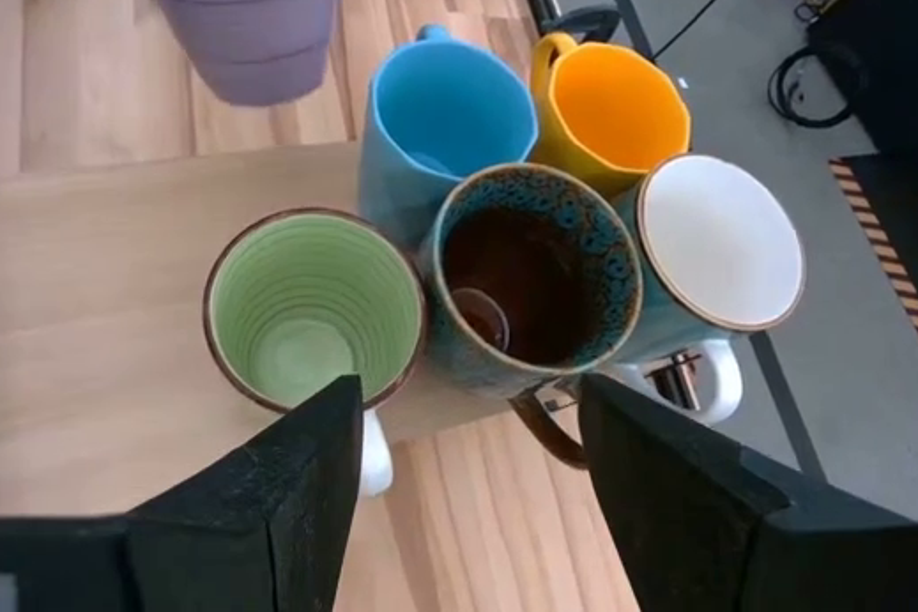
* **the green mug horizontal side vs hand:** left
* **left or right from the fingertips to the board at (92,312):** left
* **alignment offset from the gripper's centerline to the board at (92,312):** 18.8 cm left and 5.9 cm down
